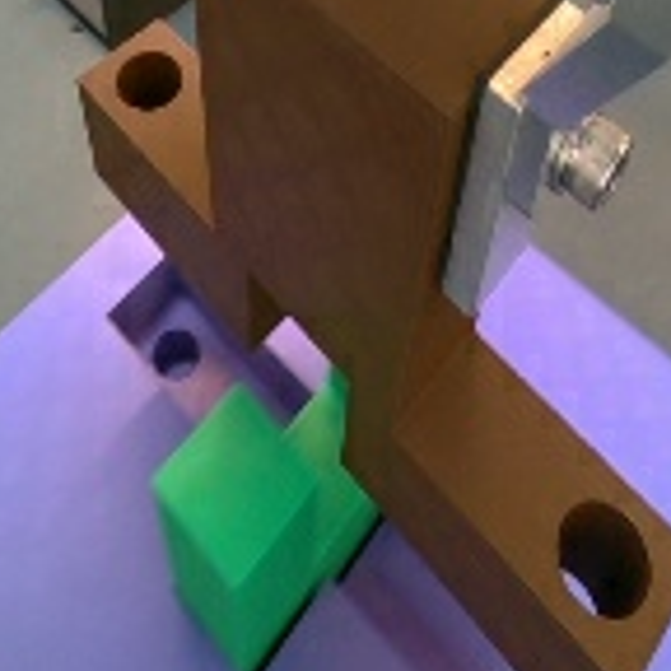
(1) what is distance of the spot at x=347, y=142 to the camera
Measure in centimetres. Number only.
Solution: 13
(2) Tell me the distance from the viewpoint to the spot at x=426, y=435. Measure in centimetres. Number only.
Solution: 17
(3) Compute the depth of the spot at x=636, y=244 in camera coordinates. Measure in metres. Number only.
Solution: 0.37
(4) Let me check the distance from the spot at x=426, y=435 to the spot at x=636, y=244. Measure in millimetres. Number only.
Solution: 242
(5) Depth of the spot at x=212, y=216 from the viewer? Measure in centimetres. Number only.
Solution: 19
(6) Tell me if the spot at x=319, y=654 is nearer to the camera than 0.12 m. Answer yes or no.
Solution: no
